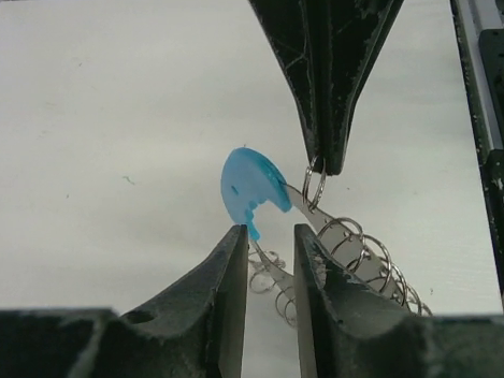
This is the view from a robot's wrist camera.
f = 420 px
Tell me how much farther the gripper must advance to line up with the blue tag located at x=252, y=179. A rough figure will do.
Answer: Roughly 3 cm ahead of the tips.
